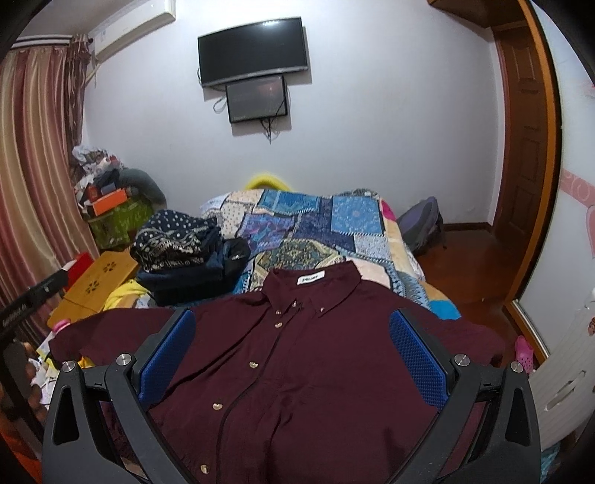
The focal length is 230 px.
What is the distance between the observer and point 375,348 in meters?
0.281

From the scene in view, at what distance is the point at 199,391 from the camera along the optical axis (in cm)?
24.3

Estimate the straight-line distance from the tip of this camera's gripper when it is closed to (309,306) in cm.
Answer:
28.8

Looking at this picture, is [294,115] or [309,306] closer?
[309,306]

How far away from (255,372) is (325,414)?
123mm

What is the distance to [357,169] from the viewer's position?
153.6 centimetres

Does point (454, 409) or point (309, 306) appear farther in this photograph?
point (309, 306)

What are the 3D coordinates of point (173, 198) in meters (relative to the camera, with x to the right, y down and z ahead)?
(-0.958, -0.391, 1.686)

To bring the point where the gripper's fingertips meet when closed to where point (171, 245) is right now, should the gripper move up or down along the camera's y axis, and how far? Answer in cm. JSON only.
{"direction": "up", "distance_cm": 4.0}

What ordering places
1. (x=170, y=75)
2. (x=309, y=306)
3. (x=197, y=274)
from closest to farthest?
(x=309, y=306)
(x=197, y=274)
(x=170, y=75)

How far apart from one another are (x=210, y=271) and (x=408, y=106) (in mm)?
1658

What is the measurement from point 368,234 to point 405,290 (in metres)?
0.397

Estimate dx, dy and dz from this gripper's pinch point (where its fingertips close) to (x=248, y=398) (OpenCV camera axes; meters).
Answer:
(-0.051, 0.145, 0.100)

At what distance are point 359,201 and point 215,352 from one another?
2.520 feet

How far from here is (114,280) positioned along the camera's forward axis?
0.717 meters

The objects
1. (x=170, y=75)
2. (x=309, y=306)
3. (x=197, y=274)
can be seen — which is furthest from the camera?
(x=170, y=75)

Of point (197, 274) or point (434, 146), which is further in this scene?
point (434, 146)

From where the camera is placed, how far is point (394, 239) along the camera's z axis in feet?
2.557

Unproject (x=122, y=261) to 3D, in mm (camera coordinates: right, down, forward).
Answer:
(-746, 67, 820)

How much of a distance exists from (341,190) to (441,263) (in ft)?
2.968

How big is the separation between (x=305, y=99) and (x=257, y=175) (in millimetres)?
647

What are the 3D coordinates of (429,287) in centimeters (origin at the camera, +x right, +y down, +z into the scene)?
(30.9, 9.1, 43.7)

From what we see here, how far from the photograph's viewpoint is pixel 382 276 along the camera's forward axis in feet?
1.447

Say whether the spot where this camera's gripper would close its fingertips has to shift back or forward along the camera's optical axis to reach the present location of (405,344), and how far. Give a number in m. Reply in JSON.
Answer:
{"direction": "back", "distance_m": 0.040}

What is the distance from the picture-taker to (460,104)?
116.9 centimetres

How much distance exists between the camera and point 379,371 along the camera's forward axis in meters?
0.240

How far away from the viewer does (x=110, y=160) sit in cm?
128.0
